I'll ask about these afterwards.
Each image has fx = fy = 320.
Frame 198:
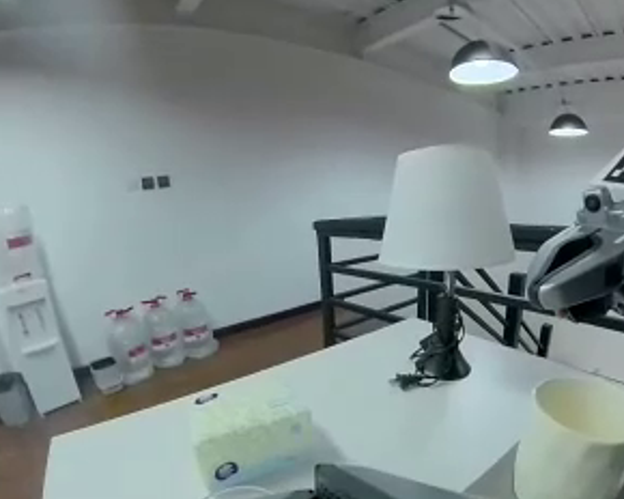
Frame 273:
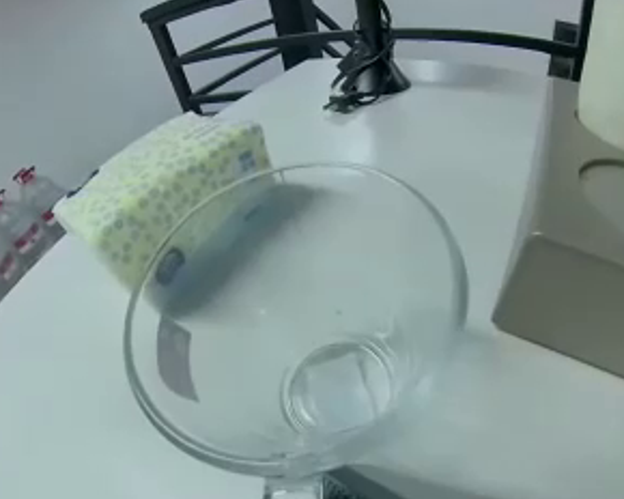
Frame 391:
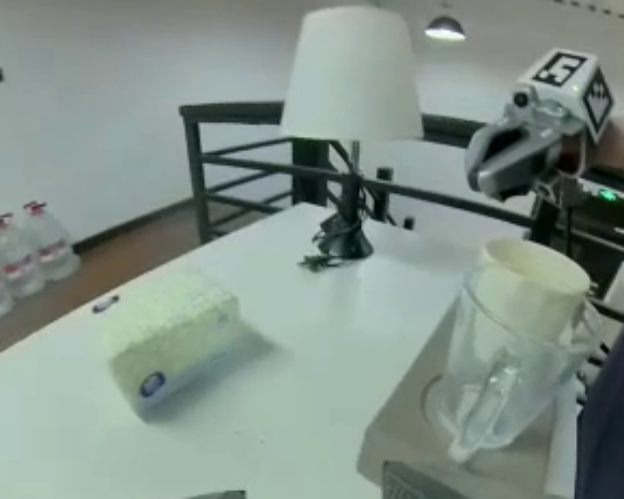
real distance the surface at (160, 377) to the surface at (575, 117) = 0.5 m
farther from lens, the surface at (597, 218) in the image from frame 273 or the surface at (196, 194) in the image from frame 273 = The surface at (196, 194) in the image from frame 273
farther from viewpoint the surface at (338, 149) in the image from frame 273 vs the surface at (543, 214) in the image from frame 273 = The surface at (338, 149) in the image from frame 273
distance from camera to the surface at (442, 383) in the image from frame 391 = 0.2 m
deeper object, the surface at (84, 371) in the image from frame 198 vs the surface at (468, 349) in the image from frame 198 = The surface at (84, 371) in the image from frame 198
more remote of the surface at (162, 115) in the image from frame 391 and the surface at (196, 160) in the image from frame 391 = The surface at (162, 115) in the image from frame 391
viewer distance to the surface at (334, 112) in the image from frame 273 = 0.4 m
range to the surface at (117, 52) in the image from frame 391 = 2.0 m
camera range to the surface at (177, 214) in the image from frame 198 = 2.4 m
